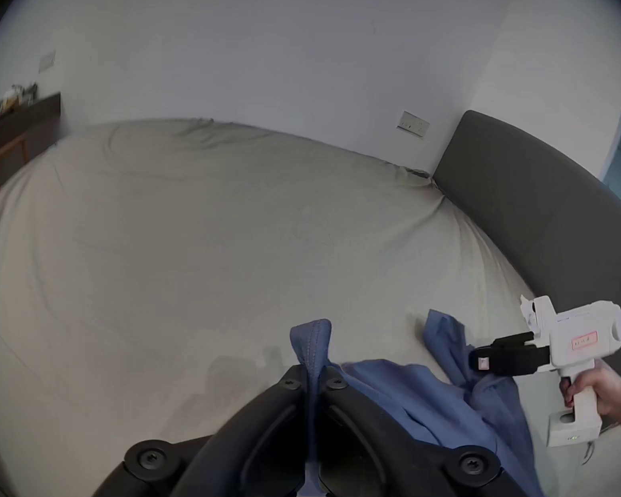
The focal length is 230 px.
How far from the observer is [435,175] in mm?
1168

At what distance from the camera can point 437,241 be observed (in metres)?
0.573

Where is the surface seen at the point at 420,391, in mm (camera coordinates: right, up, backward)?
(130, -165, -211)

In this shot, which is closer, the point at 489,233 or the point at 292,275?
the point at 292,275

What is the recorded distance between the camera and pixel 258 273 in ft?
1.044

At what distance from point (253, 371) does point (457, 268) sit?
531mm

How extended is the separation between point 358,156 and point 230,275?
3.081 ft

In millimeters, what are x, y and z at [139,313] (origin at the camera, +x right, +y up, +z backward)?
(-207, -74, -217)

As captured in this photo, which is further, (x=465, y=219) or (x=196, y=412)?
(x=465, y=219)

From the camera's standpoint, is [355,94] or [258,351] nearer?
[258,351]

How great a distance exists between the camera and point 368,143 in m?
1.093

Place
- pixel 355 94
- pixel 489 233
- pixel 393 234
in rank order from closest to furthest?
pixel 393 234 < pixel 489 233 < pixel 355 94

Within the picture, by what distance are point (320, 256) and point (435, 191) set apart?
92.3cm

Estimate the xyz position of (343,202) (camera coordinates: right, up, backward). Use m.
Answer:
(0.084, 0.119, -0.572)

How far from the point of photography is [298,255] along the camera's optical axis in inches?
14.58

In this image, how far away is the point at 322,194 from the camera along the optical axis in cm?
57.0

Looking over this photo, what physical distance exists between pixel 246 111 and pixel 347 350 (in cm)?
107.2

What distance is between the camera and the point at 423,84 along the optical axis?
874 mm

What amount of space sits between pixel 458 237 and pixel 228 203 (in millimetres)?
695

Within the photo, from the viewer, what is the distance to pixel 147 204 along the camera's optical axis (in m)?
0.367

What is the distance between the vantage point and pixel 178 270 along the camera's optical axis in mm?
282

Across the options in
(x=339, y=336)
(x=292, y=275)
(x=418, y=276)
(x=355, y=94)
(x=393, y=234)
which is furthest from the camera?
(x=355, y=94)

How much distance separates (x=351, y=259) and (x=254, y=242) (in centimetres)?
17.0
